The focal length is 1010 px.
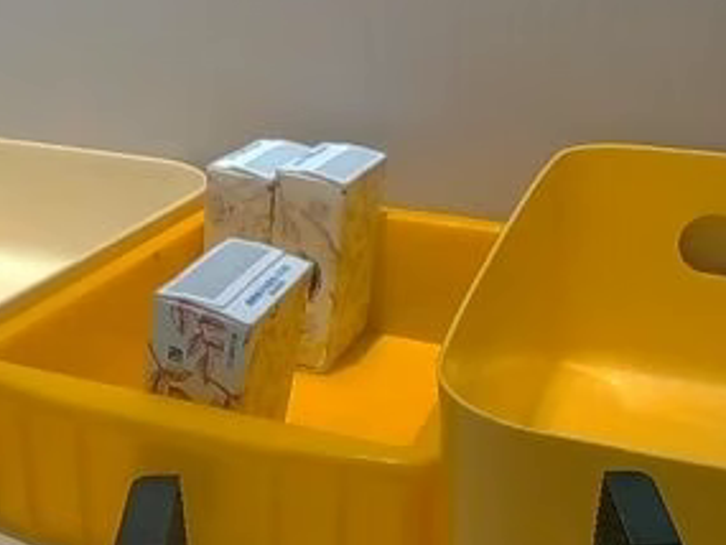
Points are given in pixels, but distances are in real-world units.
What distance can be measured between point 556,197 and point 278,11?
0.179m

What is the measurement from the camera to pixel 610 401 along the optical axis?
487 mm

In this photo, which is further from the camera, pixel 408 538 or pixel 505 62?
pixel 505 62

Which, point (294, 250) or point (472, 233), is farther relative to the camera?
point (472, 233)

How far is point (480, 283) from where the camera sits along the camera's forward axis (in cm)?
31.2

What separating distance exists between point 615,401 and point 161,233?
0.233 meters

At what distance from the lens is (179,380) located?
32.7 centimetres

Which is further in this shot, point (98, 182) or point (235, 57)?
point (98, 182)

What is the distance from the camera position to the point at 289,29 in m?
0.527

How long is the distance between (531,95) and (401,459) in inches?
10.01

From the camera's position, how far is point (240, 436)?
0.309 metres

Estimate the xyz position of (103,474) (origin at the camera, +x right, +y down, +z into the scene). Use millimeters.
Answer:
(-89, 69, 338)

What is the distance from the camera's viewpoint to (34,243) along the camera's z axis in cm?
61.3

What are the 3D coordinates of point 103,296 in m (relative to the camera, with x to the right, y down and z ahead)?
(-0.110, 0.010, 0.421)

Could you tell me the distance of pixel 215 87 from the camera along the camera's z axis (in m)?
0.552

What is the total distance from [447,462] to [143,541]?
0.113 meters

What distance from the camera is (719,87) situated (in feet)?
1.531

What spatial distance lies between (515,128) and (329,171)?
102 millimetres

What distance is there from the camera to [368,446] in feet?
0.994

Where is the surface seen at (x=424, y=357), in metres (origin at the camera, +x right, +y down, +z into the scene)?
(0.031, 0.044, 0.519)

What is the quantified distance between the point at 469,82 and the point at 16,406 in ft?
0.910

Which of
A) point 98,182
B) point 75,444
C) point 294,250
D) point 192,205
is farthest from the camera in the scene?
point 98,182

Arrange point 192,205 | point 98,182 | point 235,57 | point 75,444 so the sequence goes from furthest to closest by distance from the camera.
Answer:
point 98,182 > point 235,57 > point 192,205 > point 75,444
